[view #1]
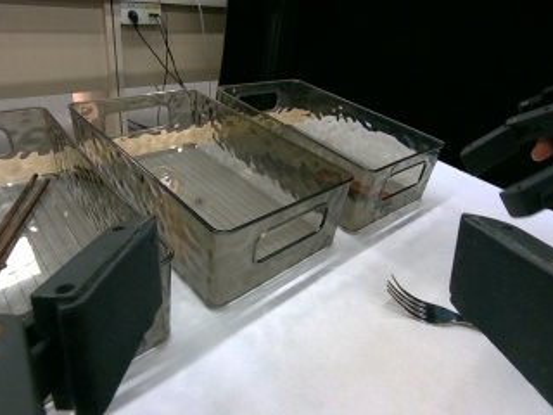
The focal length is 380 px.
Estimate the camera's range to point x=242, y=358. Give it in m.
Looks like 0.254 meters.
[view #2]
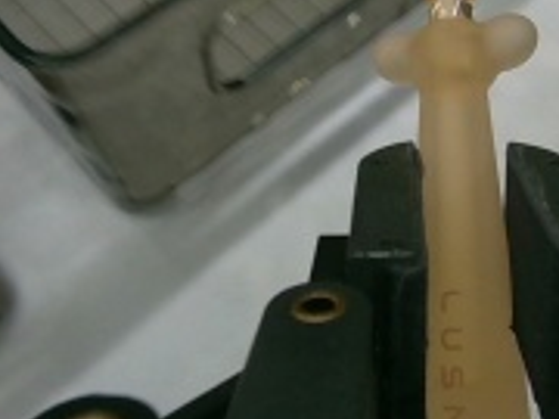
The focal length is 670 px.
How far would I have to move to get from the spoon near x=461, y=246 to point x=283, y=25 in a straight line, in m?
Roughly 0.109 meters.
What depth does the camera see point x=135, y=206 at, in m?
Maybe 0.202 meters.
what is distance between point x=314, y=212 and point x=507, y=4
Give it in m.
Approximately 0.108 meters.
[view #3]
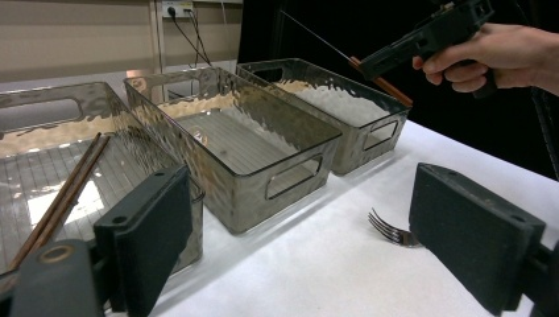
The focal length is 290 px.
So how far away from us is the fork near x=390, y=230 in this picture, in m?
Looks like 0.315 meters.
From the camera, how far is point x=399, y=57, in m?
Somewhere near 0.327 meters.
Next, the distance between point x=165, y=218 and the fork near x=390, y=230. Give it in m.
Around 0.289 meters, point to point.
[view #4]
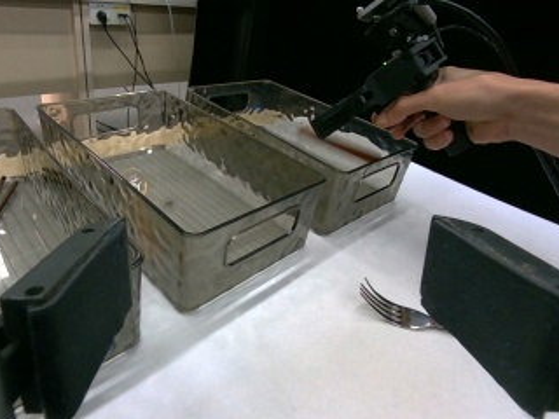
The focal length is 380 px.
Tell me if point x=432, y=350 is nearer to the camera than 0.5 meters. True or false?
true
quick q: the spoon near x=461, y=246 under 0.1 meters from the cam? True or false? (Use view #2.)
true
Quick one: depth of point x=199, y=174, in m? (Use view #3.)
Point x=199, y=174 sits about 0.294 meters away.
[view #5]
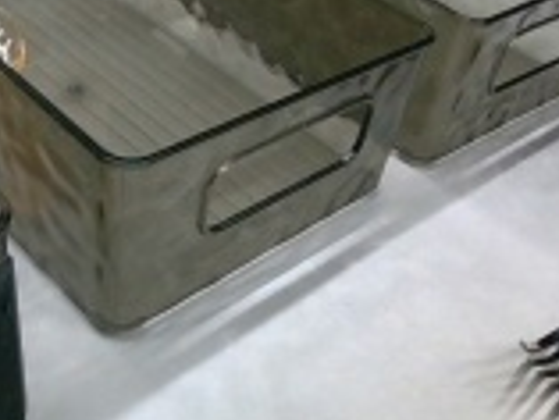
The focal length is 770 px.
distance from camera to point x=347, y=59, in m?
Approximately 0.334 meters.
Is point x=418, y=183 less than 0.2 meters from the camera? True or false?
false
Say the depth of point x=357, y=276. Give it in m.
Close to 0.303 meters.
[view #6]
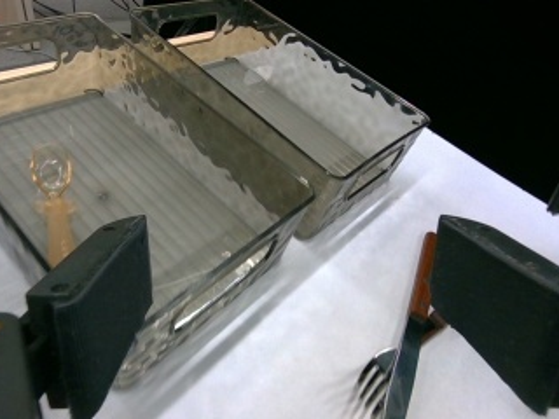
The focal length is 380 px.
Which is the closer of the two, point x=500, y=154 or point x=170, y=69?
That's point x=170, y=69.
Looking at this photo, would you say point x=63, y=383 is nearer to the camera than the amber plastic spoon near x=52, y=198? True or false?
true
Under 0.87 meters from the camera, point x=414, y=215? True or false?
true
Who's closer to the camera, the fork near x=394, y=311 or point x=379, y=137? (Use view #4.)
I'd say the fork near x=394, y=311.
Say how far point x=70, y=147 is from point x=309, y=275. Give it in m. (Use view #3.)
Best guess: 0.336 meters.
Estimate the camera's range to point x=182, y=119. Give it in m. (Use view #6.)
It's about 0.303 meters away.
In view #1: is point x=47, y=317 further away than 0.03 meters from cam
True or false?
true
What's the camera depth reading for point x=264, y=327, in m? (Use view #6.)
Looks like 0.257 meters.
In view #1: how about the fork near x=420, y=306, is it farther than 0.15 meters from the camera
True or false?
true
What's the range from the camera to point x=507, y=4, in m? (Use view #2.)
Looks like 0.231 meters.
